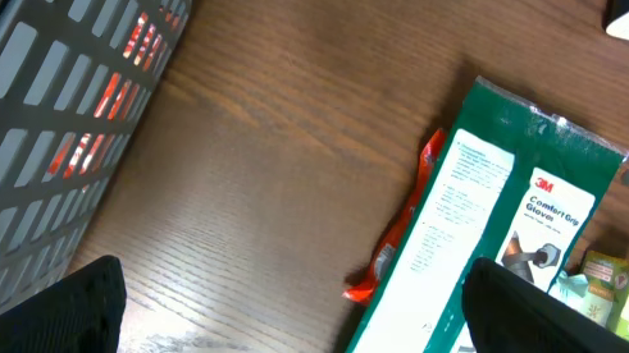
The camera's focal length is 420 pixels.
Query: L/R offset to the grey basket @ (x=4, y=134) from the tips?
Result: 10.1 cm left
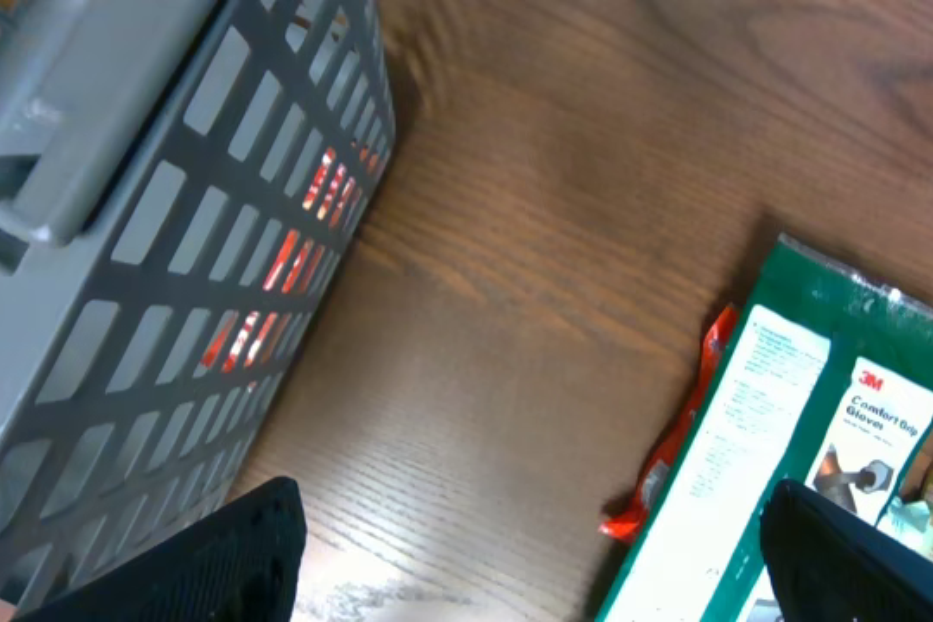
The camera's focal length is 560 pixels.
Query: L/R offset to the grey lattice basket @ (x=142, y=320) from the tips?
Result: 10.5 cm left
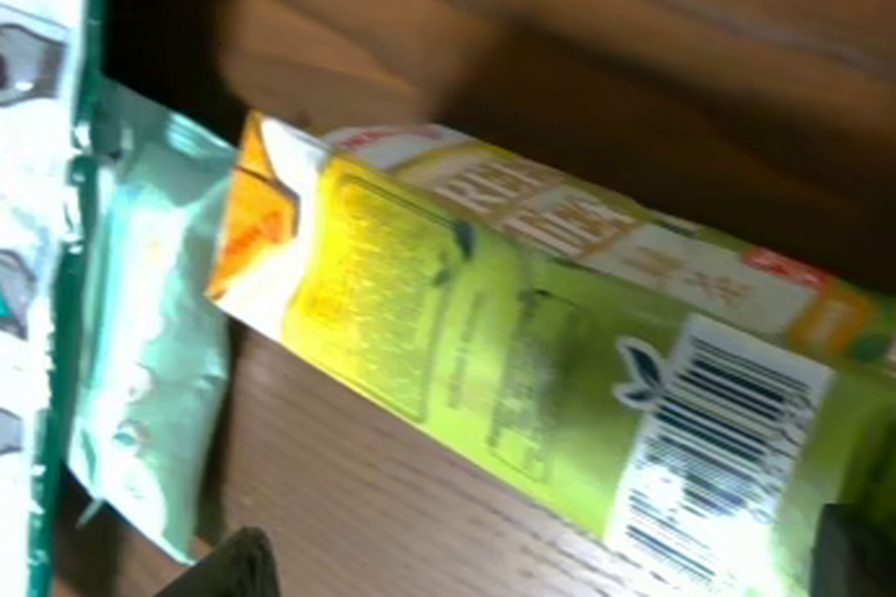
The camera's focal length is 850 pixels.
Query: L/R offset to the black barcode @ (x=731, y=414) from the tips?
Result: 2.6 cm right
